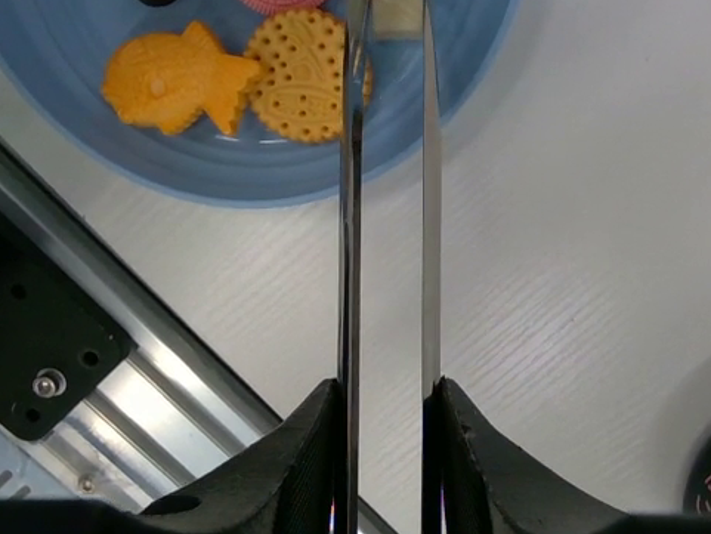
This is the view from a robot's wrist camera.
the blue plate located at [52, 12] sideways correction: 4.9 in left.
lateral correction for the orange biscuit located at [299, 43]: 1.2 in left.
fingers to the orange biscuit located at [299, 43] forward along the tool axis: 4.7 in.
